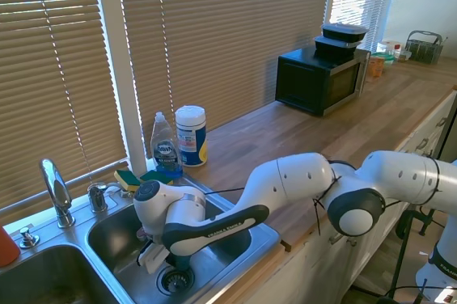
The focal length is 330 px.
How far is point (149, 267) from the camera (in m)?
0.882
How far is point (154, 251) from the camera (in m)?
0.883
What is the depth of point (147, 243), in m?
0.873
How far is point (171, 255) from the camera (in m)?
0.976
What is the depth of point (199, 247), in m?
0.759
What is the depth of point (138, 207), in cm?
80.1
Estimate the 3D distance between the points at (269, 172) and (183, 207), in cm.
22.5
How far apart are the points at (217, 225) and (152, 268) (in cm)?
29.4
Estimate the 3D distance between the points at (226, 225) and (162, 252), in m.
0.285
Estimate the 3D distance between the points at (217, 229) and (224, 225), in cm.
1.8
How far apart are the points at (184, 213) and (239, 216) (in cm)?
14.0
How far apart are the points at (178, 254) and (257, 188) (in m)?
0.240
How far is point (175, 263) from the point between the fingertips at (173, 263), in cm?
1.9
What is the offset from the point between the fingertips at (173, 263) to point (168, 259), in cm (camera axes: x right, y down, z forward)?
-0.7, -3.4, -5.5
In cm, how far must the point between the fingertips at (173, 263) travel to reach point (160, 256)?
12.8
